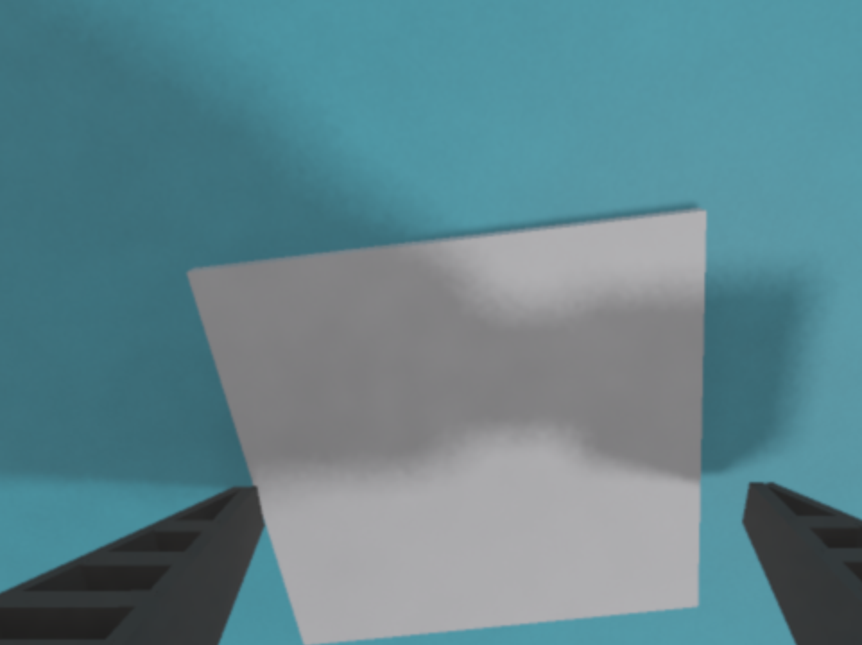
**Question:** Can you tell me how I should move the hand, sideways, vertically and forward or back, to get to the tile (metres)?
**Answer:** left by 0.004, up by 0.011, forward by 0.006

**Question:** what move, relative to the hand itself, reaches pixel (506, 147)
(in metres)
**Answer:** right by 0.000, up by 0.055, forward by 0.008

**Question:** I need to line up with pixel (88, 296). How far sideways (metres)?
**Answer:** left by 0.063

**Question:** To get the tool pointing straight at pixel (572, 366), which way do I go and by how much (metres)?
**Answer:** right by 0.011, up by 0.022

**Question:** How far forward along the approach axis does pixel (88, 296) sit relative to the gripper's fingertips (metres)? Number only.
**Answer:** 0.006

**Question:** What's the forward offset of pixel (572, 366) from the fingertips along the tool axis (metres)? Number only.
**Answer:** 0.006

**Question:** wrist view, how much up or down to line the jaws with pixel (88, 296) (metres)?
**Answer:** up by 0.033

